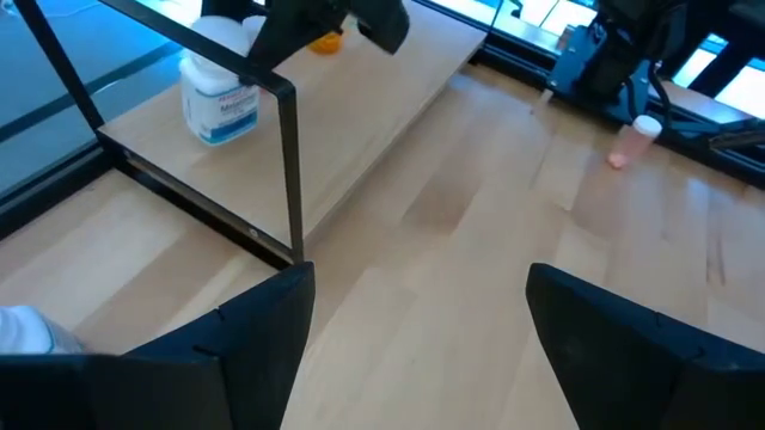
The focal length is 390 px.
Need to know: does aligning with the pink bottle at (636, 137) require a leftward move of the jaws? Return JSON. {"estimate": false}
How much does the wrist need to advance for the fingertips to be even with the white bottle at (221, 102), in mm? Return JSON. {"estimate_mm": 193}
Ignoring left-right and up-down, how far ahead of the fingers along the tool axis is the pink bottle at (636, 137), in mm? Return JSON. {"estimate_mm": 331}
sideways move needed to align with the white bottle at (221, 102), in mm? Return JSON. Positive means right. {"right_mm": -130}
